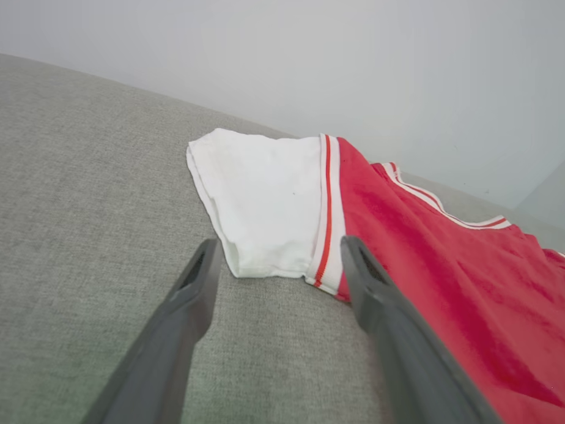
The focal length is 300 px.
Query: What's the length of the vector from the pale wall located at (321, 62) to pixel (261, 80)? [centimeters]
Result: The distance is about 9.2 cm.
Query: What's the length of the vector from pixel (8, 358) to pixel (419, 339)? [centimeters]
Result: The distance is about 14.4 cm.
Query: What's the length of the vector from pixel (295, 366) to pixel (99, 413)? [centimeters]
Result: The distance is about 10.4 cm.
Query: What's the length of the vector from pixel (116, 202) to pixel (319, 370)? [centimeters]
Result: The distance is about 14.7 cm.
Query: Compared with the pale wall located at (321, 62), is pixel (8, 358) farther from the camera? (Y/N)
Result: N.
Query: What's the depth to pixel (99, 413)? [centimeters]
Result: Depth: 5.4 cm.
